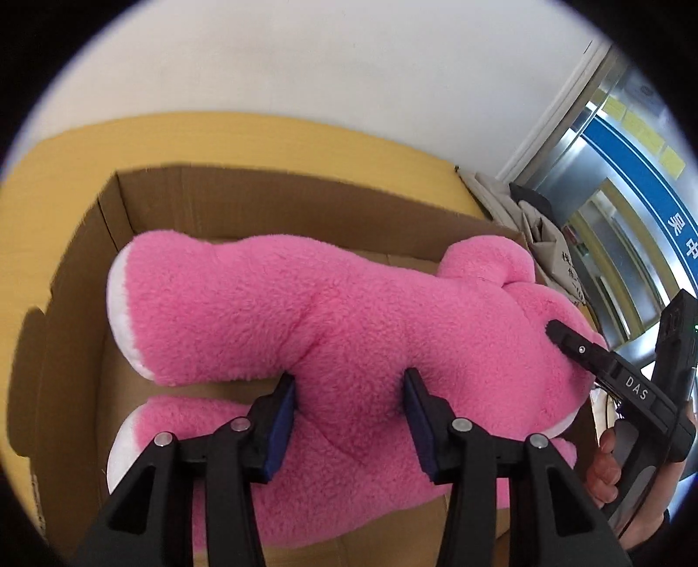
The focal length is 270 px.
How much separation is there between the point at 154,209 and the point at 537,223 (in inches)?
23.59

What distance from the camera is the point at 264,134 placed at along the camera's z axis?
36.5 centimetres

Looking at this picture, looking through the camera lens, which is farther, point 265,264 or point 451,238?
point 451,238

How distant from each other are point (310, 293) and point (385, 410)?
0.184 ft

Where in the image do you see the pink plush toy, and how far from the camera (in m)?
[349, 314], 0.105 m

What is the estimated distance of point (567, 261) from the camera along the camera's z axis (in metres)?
0.474

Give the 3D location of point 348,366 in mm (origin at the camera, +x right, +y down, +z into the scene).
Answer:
(-1, 25, 101)

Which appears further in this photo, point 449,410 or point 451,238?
point 451,238

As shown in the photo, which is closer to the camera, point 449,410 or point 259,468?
point 259,468

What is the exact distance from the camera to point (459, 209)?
44.8 centimetres

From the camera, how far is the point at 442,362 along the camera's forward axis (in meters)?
0.120

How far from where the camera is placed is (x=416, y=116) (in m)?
0.504

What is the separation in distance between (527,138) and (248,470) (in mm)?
901

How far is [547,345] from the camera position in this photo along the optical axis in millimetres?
150

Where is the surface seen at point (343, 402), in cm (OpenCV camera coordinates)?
(-0.2, 3.9, 9.9)

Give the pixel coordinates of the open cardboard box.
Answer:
[87,271]

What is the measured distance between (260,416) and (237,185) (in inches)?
6.76

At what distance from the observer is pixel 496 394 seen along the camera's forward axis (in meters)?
0.125

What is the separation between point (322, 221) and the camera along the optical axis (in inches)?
9.02
